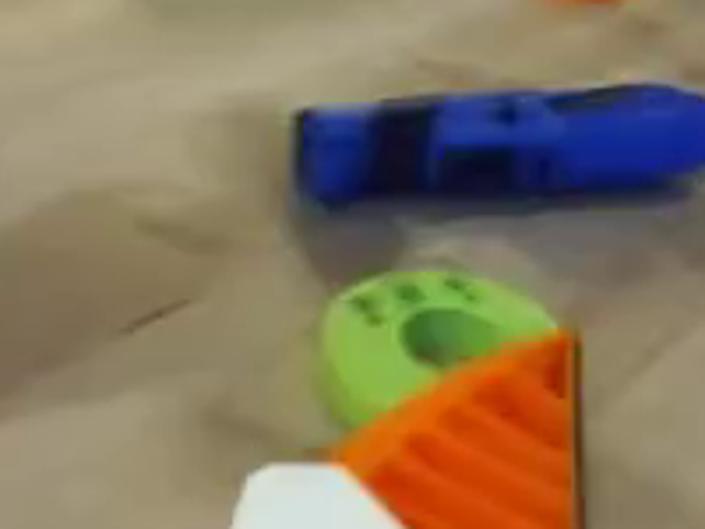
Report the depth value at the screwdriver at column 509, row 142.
roughly 520 millimetres
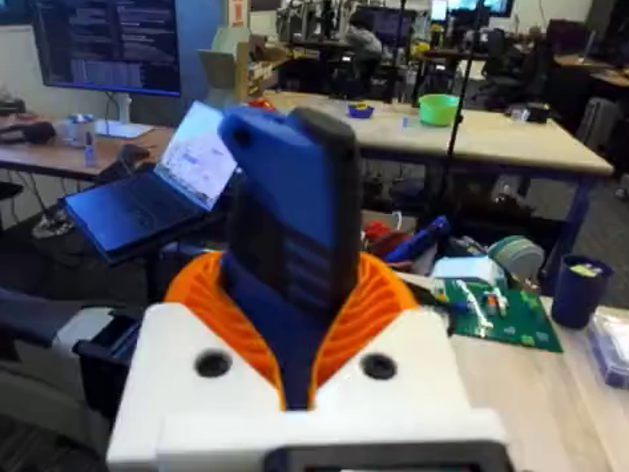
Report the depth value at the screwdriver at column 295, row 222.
roughly 157 millimetres
